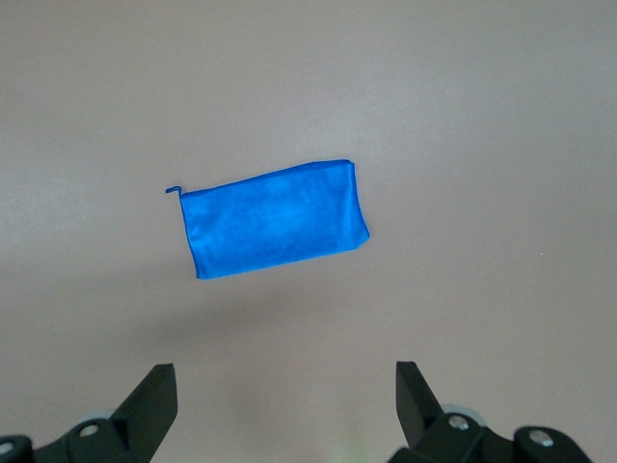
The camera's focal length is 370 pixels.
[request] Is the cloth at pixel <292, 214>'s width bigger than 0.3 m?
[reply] No
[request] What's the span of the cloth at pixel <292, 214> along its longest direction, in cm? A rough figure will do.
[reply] 29
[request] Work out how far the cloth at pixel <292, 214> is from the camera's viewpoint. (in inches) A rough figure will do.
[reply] 24
